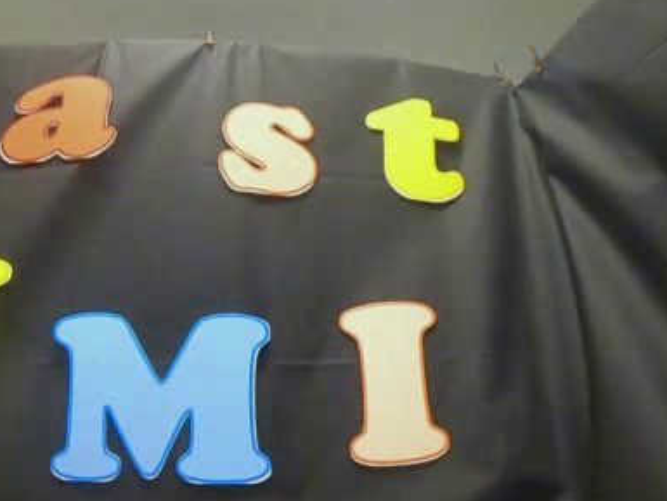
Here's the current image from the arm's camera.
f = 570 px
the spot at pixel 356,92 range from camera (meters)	1.139
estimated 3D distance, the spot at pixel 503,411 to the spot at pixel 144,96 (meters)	0.947
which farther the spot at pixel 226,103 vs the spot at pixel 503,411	spot at pixel 226,103
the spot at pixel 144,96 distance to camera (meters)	1.044
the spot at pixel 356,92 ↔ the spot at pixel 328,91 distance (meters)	0.058
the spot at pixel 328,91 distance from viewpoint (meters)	1.128
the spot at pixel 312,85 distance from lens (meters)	1.128
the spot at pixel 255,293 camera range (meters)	0.898
